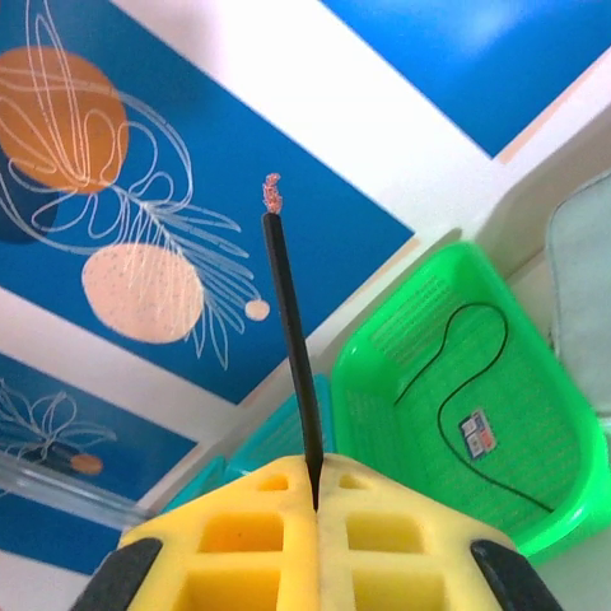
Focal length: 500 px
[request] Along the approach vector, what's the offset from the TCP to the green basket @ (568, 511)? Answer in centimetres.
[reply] 16.6 cm.
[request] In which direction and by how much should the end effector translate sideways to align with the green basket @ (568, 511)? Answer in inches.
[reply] 6.7 in right.
